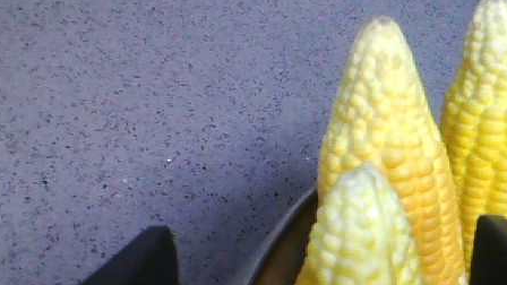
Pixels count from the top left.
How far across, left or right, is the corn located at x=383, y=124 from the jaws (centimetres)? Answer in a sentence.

To be in line with the corn located at x=383, y=124, the fingertips should slide 1.7 centimetres to the right.

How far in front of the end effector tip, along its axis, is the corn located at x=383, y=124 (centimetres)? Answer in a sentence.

Depth-wise, along the approach, the corn located at x=383, y=124 lies in front of the fingers by 3.9 centimetres.

